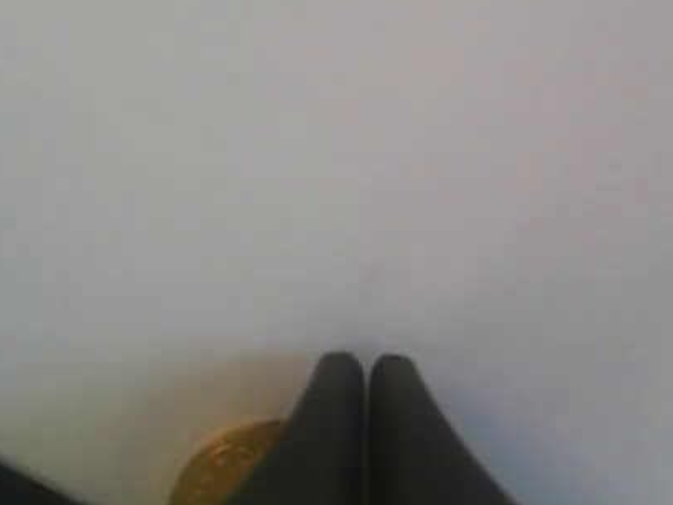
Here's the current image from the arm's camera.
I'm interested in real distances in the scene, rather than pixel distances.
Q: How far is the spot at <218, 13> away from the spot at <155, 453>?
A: 69 mm.
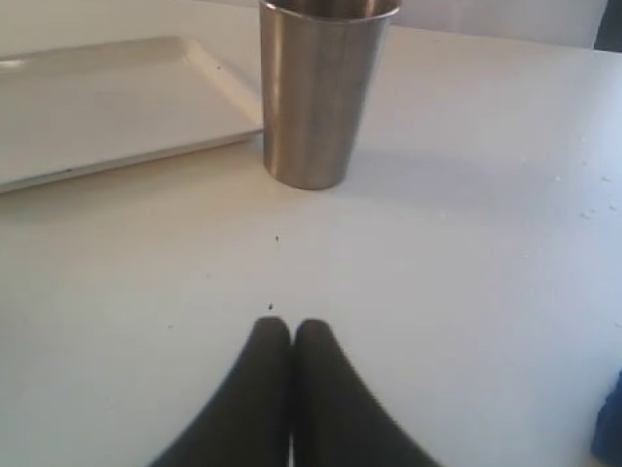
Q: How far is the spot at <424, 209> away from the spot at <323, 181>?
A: 72 mm.
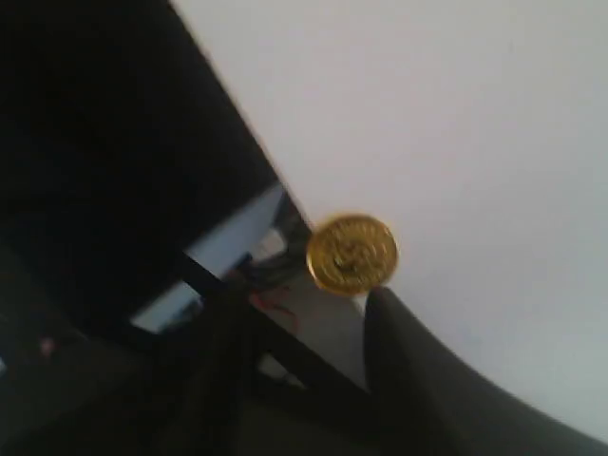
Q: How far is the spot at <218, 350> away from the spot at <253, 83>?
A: 103 mm.
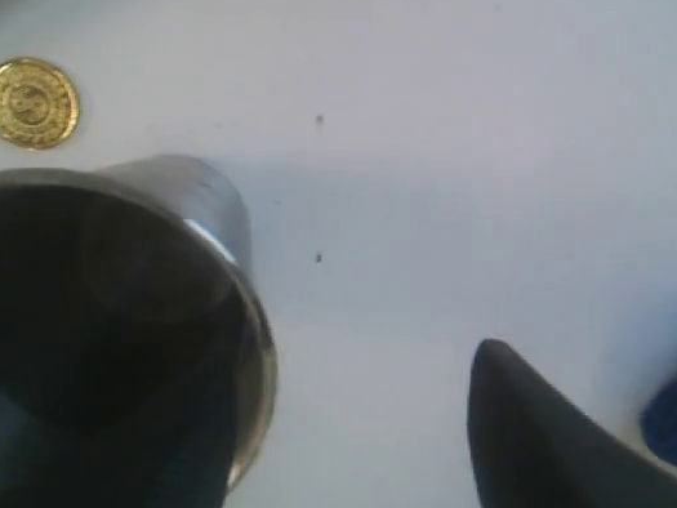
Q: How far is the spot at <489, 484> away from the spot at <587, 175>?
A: 185 mm.
